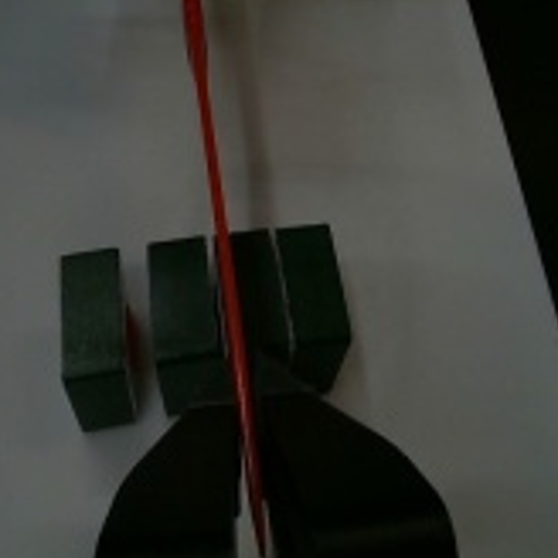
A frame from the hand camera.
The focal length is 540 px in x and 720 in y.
### Which is farther away in this picture, the white board at (413,171) or the spot at pixel (18,525)? Reply in plain English.
The farther one is the white board at (413,171).

### Which has the larger distance to the camera, the spot at pixel (273,42) or the spot at pixel (66,423)? Reply in plain English.
It would be the spot at pixel (273,42).

### From the camera, how far is the spot at pixel (535,137), in millimeters? Reply in plain English.
297 mm.

### Of the spot at pixel (471,69) and the spot at pixel (39,433), which one is farther from the camera? Reply in plain English.
The spot at pixel (471,69), it's more distant.

### What is the direct line distance between the white board at (413,171) and the spot at pixel (535,137), in millimeters? Reply in plain English.
It's about 74 mm.

### Is the spot at pixel (32,529) less than 500 mm away from where the picture was taken? Reply YES or NO.
YES.

